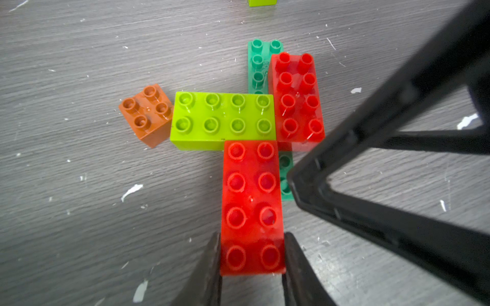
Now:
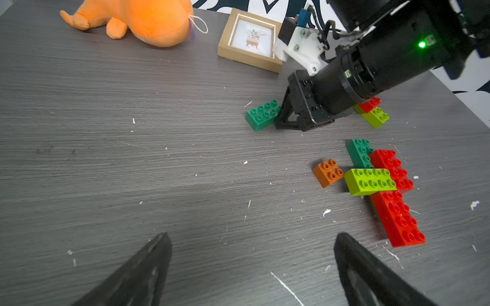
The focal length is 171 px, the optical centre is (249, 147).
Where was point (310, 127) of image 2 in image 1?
moved
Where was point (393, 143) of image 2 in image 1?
[326, 33]
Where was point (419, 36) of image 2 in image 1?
moved
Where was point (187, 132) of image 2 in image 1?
out of view
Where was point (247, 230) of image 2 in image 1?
out of view
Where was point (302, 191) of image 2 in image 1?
[88, 159]
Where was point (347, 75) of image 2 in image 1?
out of view
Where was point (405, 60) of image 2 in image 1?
moved
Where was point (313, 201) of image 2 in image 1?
[108, 173]
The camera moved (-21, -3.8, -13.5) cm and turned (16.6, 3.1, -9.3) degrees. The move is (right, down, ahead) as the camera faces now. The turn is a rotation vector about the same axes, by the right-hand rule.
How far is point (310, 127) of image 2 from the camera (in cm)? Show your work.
Same point in image 1: it moved, so can't triangulate
Depth ≈ 20.9 cm
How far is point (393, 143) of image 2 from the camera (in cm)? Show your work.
Same point in image 1: (326, 33)
Lens distortion: small, but non-square pixels can throw off triangulation
Depth ≈ 35.4 cm
